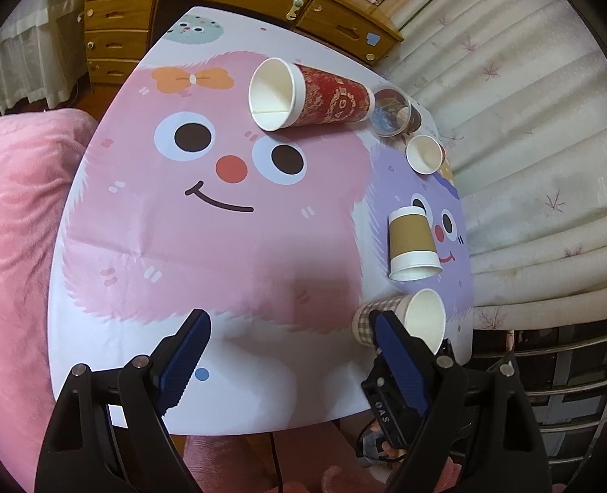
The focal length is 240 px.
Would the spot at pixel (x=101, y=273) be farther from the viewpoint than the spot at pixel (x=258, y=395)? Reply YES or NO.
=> NO
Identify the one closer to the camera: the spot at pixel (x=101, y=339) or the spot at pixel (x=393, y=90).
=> the spot at pixel (x=101, y=339)
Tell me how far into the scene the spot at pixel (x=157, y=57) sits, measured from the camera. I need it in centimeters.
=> 22.8 centimeters
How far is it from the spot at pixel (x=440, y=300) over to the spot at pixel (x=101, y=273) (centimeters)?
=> 33.3 centimeters
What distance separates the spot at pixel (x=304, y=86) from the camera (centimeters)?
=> 22.3 centimeters
